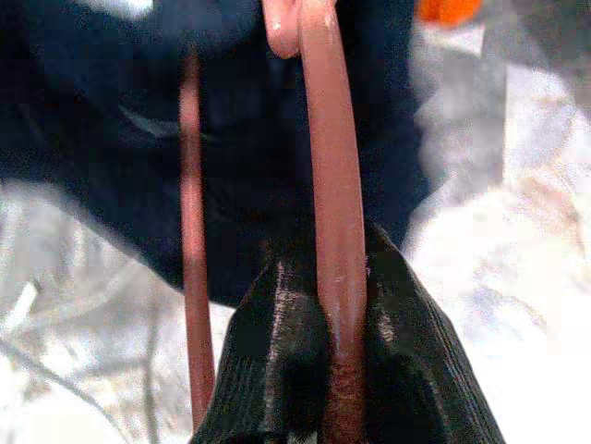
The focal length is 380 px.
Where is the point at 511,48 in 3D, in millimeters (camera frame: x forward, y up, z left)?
(854, 388, -498)

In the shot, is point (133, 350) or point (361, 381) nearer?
point (361, 381)

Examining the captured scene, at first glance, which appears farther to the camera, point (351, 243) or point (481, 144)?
point (481, 144)

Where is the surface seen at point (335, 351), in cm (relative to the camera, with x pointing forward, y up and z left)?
(6.2, -2.2, -0.7)

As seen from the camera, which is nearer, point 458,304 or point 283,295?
point 283,295

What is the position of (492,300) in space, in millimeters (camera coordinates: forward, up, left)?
(668, -148, -356)

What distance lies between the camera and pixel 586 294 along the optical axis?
628mm

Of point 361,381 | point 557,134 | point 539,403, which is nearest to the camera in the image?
point 361,381

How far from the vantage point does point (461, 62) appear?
88.1cm

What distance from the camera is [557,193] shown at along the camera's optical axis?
700 mm

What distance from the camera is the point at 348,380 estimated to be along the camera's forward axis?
62 mm

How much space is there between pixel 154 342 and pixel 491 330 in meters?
0.722

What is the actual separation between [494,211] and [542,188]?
0.318 feet

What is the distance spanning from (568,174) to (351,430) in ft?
2.729

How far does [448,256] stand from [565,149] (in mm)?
311

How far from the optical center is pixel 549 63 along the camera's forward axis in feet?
2.663

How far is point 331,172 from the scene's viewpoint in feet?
0.224

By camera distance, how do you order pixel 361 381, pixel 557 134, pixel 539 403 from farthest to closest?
pixel 557 134
pixel 539 403
pixel 361 381

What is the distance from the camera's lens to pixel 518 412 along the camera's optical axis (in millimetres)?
599

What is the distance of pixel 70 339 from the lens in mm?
1010

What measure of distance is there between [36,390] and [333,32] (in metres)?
1.246

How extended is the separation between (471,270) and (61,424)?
3.302 ft

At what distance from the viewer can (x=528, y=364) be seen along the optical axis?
61.7 cm
